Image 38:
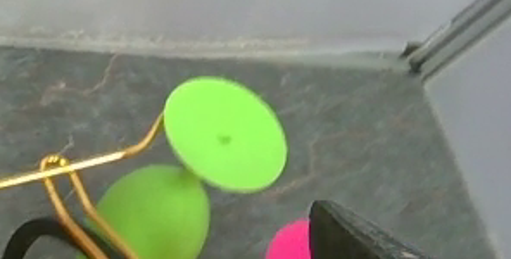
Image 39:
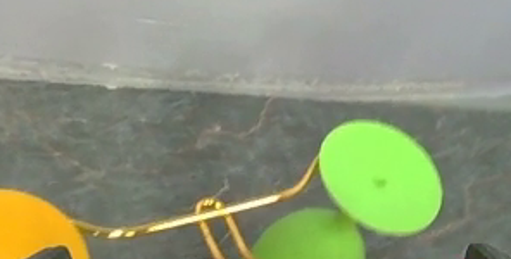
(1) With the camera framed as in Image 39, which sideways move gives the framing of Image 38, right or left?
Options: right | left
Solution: right
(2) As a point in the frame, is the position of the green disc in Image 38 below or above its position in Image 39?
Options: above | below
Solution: above
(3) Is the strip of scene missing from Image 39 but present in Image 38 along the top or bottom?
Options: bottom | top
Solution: bottom
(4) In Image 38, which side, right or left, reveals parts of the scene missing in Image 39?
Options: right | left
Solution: right
